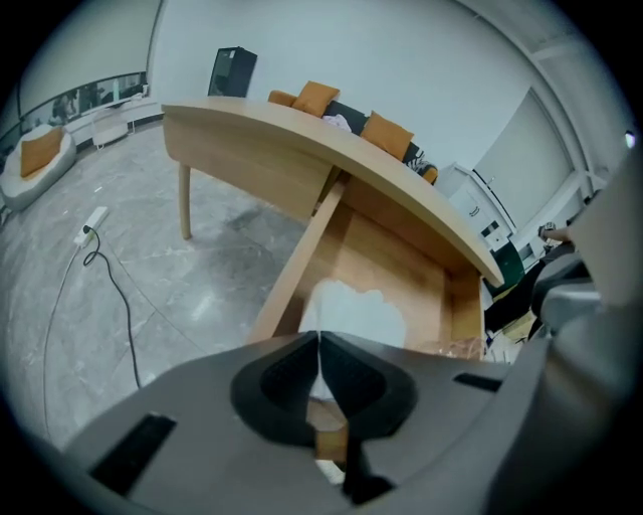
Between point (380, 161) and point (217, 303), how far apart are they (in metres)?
0.54

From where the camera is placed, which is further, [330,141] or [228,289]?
[228,289]

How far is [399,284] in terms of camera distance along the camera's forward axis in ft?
0.75

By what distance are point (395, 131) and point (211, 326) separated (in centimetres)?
203.4

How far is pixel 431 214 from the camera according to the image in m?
0.15

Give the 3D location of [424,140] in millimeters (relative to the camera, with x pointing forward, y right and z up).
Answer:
(1256, 1218, 1330)

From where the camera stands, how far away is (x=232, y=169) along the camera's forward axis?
223 millimetres

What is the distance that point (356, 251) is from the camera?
229mm

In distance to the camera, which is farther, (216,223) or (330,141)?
(216,223)

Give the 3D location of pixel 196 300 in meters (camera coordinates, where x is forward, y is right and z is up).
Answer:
(0.372, -0.361, -0.129)

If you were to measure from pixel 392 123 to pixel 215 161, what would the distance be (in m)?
1.80

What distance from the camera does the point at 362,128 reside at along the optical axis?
1.34 m

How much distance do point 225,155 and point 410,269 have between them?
38.1 centimetres

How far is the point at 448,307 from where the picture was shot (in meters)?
0.25

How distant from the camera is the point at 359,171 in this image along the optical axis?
0.491 ft

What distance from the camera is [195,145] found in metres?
0.20

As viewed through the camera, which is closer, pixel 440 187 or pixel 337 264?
pixel 337 264
